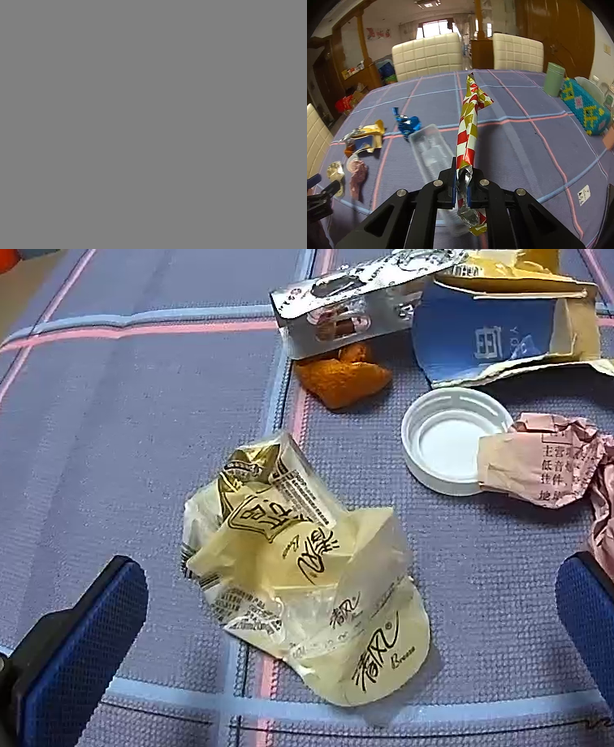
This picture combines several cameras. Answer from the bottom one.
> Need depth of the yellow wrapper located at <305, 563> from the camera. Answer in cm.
~13.2 cm
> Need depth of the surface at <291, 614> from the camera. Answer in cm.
~13.4 cm
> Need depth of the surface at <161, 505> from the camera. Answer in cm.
~18.0 cm
